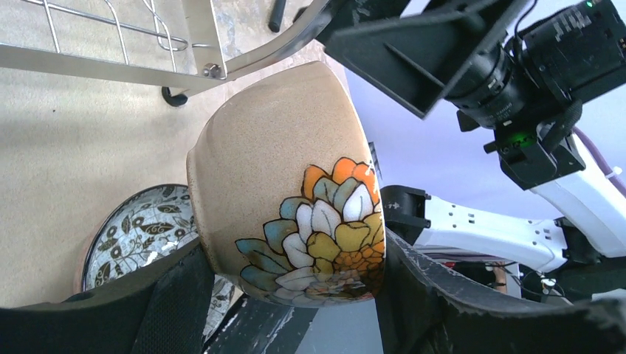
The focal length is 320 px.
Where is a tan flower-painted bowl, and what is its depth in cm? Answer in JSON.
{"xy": [283, 184], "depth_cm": 10.2}
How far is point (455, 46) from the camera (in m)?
0.191
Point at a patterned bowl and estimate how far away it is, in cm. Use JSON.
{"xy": [148, 228], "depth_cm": 24.3}
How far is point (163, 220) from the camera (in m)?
0.248
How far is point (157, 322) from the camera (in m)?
0.086
